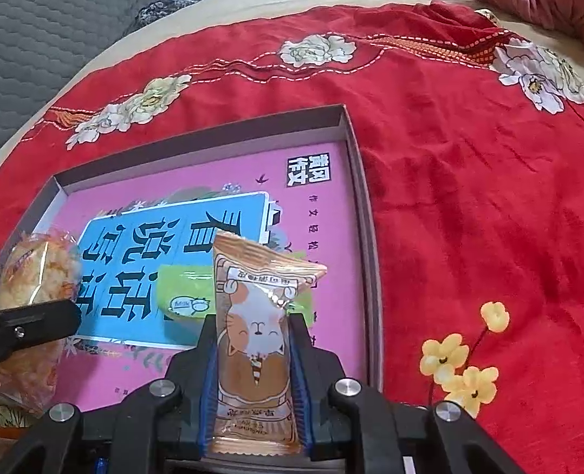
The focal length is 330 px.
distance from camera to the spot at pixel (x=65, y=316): 126 millimeters
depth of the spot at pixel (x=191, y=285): 155 millimeters
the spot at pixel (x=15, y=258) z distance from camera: 133 millimeters
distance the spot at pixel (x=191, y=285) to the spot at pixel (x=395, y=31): 385 millimeters
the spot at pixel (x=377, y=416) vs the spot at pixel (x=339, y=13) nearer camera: the spot at pixel (x=377, y=416)
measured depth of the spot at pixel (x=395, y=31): 346 millimeters
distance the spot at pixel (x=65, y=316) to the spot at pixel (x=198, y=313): 65 millimeters
